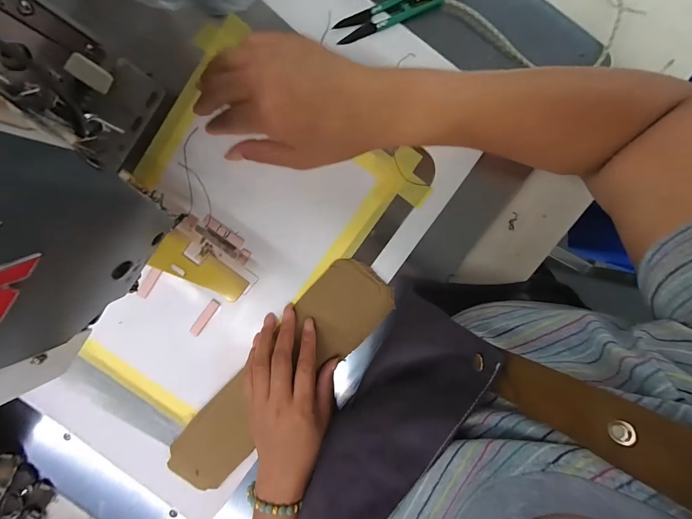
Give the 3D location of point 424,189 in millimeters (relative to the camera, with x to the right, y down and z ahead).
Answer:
(77, -69, 317)

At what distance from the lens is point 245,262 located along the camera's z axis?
13.08 inches

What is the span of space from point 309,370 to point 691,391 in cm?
25.1

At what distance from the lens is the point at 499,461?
187mm

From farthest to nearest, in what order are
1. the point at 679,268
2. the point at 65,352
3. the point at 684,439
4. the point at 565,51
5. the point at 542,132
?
1. the point at 565,51
2. the point at 542,132
3. the point at 65,352
4. the point at 679,268
5. the point at 684,439

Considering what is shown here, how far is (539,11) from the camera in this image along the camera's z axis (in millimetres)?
303

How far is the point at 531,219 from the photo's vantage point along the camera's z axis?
0.33 metres

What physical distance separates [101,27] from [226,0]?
125 mm

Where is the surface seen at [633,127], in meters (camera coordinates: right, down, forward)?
(0.209, -0.096, 0.234)

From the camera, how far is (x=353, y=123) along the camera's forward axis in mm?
225

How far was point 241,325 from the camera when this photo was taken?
14.72 inches

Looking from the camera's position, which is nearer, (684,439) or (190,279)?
(684,439)

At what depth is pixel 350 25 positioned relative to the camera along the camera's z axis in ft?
1.00

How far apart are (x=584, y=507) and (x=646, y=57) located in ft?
1.27

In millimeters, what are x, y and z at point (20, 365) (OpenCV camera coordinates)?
(-179, 58, 176)

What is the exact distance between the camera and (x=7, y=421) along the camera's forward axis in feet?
1.15

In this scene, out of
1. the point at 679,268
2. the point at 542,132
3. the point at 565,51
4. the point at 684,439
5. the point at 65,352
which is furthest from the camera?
the point at 565,51

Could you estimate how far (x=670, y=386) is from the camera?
153 mm

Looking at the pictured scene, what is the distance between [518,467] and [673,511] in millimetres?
62

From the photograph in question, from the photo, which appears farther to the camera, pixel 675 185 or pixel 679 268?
pixel 675 185

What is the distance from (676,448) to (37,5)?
0.44 meters

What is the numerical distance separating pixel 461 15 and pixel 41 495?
0.68m

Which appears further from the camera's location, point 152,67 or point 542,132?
point 152,67
